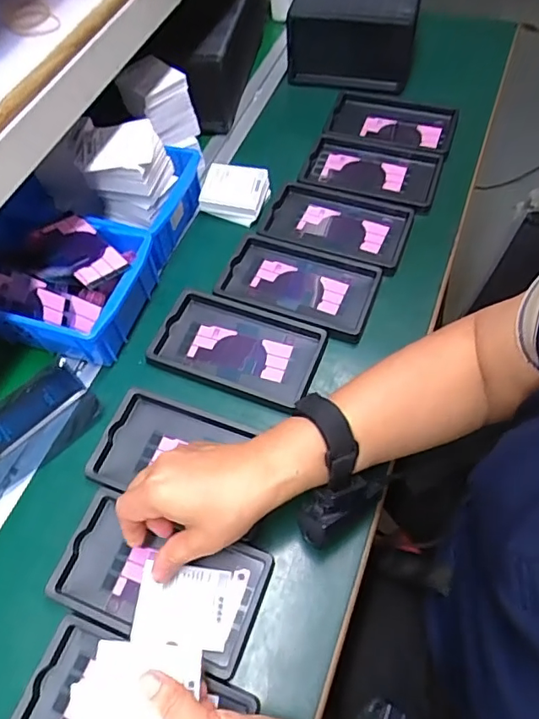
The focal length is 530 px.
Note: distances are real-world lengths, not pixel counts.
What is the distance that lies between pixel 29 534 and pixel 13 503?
0.036 meters

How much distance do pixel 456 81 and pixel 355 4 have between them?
0.176 metres

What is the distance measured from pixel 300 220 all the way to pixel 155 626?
437 millimetres

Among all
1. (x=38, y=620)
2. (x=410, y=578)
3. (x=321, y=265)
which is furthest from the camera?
(x=321, y=265)

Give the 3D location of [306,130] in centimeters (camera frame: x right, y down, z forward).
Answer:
(5.4, -33.6, 77.6)

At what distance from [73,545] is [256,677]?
175mm

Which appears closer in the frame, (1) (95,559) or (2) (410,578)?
(1) (95,559)

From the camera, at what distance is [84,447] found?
0.478 meters

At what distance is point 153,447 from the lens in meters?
0.479

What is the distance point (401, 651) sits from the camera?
50.3 cm

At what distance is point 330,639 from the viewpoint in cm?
40.0

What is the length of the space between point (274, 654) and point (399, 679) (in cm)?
17.5

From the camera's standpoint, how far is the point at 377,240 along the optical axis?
595mm

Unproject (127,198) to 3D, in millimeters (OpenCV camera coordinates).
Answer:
(-149, -170, 556)

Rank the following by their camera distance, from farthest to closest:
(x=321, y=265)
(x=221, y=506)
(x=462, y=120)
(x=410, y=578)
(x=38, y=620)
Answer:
(x=462, y=120)
(x=321, y=265)
(x=410, y=578)
(x=38, y=620)
(x=221, y=506)

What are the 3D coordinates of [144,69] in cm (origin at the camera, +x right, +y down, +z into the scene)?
(-14.2, -32.6, 59.5)

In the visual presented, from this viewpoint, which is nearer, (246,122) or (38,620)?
(38,620)

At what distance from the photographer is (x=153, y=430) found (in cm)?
48.5

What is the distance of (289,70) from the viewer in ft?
2.458

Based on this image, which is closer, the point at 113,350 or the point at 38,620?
the point at 38,620

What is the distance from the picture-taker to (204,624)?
0.400 meters

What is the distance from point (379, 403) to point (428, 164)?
0.385 metres

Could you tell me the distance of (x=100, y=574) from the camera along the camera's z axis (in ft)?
1.395
